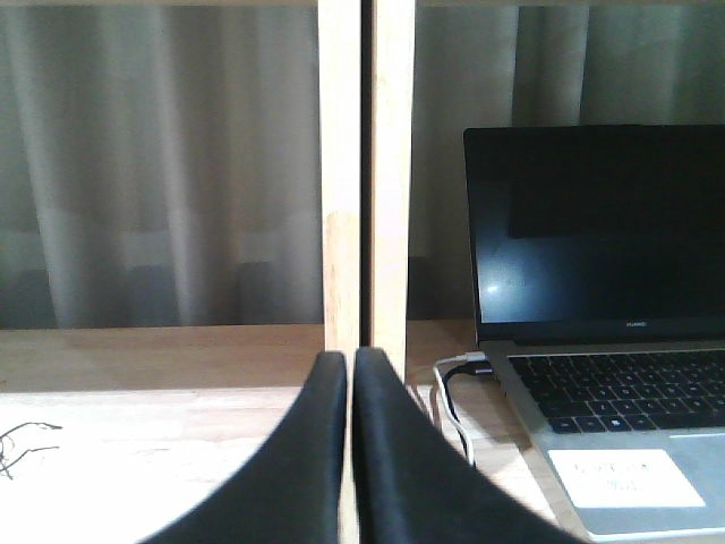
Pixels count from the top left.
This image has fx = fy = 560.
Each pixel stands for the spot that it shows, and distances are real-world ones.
How far would I have to move to get from point (639,133) to point (570,473) in a straight line?
Answer:
35.8cm
Taking depth into account, what's the distance between point (66,257) and point (572,468)?
Answer:
55.1cm
What's the camera depth reading for point (394,449)?
Answer:
8.3cm
